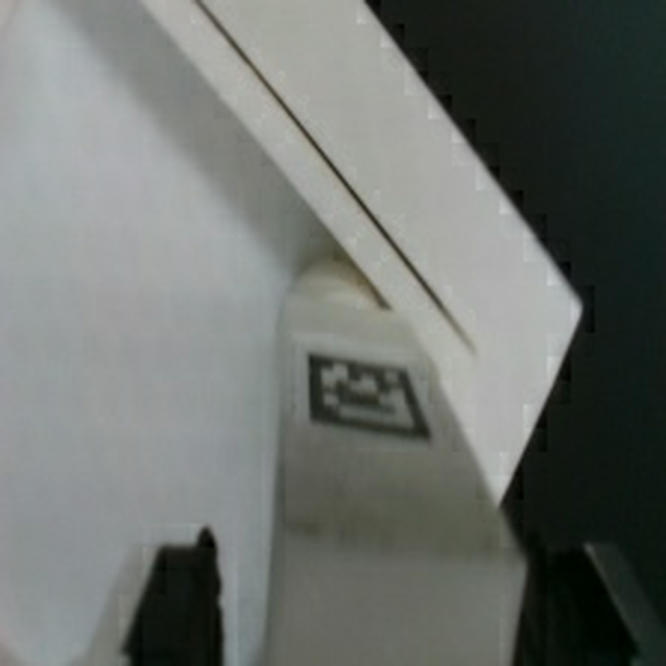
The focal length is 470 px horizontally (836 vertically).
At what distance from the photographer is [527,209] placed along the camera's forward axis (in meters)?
0.15

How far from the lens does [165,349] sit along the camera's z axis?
0.14m

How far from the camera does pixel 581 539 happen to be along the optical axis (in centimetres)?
16.7

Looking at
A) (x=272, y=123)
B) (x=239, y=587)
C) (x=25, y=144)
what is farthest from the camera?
(x=239, y=587)

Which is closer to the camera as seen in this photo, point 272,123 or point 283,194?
point 272,123

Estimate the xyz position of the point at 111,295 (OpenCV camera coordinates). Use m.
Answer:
(-0.066, -0.005, 0.137)

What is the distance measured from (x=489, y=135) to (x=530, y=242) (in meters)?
0.03

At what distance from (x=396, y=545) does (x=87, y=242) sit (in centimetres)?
10.9

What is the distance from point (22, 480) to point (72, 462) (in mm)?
16

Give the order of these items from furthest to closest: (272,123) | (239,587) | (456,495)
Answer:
(239,587)
(272,123)
(456,495)

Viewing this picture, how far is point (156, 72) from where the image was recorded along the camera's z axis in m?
0.13

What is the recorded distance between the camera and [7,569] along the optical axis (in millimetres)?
147

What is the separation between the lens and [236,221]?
0.14 m

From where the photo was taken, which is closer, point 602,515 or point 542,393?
point 542,393

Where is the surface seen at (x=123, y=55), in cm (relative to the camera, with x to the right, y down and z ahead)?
(-5.8, -4.2, 12.8)

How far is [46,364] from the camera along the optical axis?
0.455 feet

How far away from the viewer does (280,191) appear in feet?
0.45

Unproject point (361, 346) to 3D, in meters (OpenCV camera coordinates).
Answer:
(0.005, 0.002, 0.095)

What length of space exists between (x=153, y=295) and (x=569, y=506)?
0.14 meters

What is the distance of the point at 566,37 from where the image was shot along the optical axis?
140 millimetres

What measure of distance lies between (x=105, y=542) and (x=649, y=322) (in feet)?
0.59

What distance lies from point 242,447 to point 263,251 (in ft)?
0.12

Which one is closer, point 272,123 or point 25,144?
point 272,123
